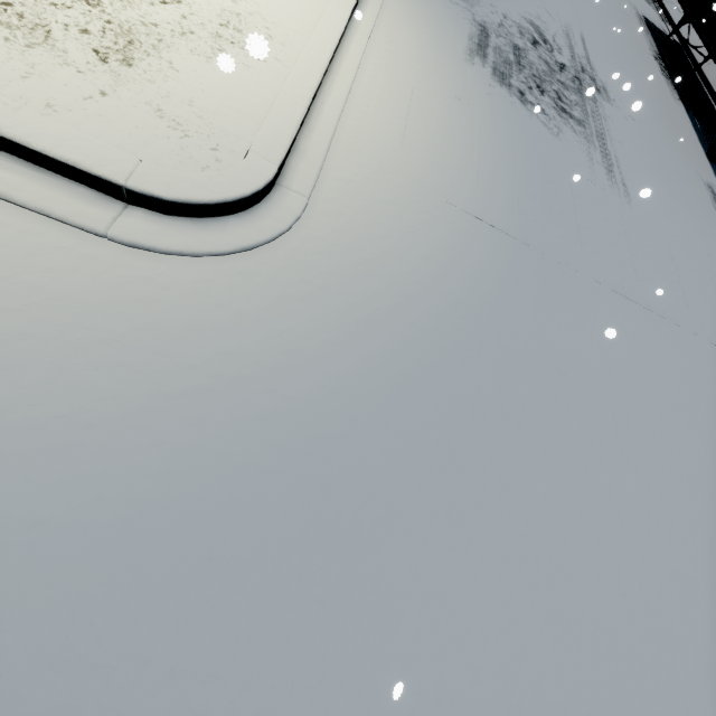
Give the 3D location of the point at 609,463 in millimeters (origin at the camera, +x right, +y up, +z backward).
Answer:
(3094, -1302, -4410)

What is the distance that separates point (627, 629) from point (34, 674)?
4.88 m

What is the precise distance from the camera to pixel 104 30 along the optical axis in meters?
3.63

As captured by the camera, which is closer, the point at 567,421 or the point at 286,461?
the point at 286,461

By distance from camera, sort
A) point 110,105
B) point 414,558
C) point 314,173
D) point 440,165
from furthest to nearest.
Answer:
point 440,165
point 314,173
point 110,105
point 414,558

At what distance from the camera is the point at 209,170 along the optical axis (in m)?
3.45

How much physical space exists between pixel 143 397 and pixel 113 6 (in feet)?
14.2

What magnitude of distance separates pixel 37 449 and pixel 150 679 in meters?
1.60

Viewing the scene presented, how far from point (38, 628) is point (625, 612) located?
4.97 m

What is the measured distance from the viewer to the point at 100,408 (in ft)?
8.46

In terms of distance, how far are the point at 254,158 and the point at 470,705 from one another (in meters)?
5.23

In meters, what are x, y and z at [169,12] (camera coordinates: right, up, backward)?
(-2.17, 3.97, -4.11)

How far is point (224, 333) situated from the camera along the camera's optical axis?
316cm

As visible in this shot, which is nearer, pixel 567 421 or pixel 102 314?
pixel 102 314

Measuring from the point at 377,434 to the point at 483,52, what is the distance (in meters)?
9.37

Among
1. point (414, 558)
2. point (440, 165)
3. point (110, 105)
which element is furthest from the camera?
point (440, 165)

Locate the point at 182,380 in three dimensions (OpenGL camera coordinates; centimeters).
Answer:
(-141, -18, -288)

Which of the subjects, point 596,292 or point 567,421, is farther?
point 596,292

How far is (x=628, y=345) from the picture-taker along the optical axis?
5660mm

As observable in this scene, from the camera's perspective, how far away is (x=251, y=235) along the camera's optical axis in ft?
11.8

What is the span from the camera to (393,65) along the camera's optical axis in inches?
245

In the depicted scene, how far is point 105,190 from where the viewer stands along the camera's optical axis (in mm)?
3141

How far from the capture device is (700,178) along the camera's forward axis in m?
10.9
